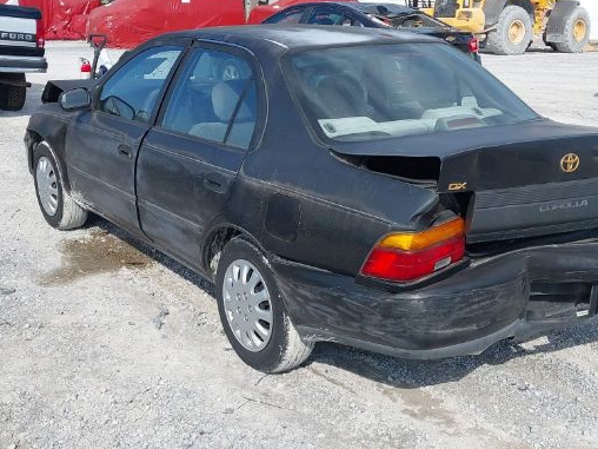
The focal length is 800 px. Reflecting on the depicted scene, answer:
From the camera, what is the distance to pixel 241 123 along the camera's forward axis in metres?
3.83

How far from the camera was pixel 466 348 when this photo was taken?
313 cm

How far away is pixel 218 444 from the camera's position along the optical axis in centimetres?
323

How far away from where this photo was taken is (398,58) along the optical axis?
13.4ft

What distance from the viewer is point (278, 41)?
156 inches

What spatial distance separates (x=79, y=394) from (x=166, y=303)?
3.57 ft

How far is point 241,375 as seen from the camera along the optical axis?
378cm

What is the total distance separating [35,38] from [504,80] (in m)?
9.04

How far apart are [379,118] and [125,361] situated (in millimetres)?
1719

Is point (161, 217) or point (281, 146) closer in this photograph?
point (281, 146)

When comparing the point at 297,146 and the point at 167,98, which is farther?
the point at 167,98

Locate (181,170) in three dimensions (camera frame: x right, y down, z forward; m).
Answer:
(-0.60, -0.28, 4.06)

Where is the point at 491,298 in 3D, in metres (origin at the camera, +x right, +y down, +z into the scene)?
(0.74, 0.29, 3.07)

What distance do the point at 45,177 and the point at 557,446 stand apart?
165 inches

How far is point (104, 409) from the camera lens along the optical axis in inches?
138

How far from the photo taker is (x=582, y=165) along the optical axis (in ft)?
10.7

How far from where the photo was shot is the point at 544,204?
3.20 metres

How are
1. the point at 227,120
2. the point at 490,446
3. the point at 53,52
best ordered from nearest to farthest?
the point at 490,446 → the point at 227,120 → the point at 53,52

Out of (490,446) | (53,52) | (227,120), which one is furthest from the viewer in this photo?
(53,52)

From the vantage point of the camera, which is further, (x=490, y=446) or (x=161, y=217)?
(x=161, y=217)

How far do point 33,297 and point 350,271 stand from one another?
2.43m

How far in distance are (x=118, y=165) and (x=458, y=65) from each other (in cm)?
204

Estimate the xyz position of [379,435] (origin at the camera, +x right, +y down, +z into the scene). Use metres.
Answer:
(0.33, 0.87, 3.28)
